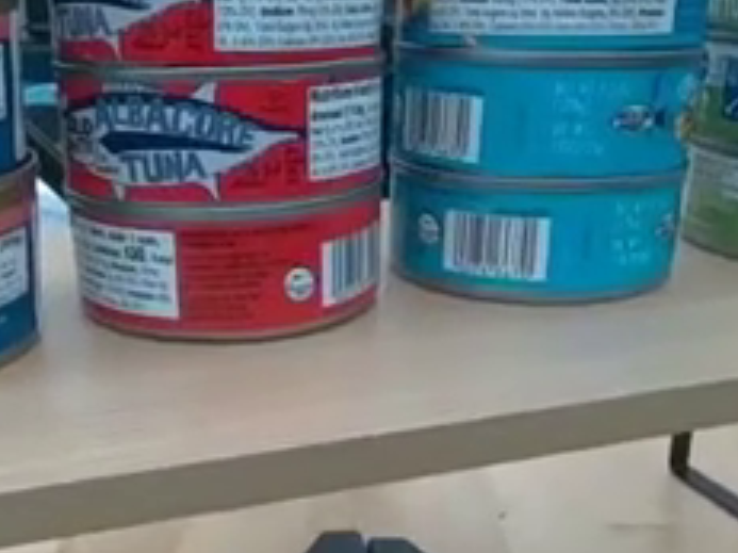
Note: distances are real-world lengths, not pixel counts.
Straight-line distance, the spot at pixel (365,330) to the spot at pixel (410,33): 8 cm.
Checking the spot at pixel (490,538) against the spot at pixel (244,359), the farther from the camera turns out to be the spot at pixel (490,538).
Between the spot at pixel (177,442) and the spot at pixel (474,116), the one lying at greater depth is the spot at pixel (474,116).
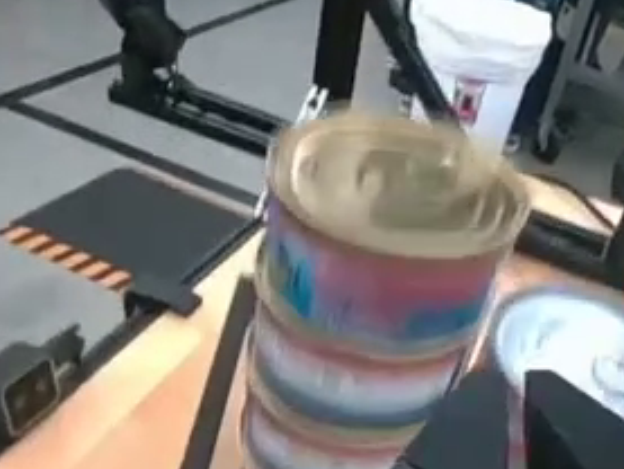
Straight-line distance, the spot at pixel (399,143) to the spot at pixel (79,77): 298 cm.
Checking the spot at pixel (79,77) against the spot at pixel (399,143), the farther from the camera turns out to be the spot at pixel (79,77).
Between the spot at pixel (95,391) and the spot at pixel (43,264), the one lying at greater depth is the spot at pixel (43,264).
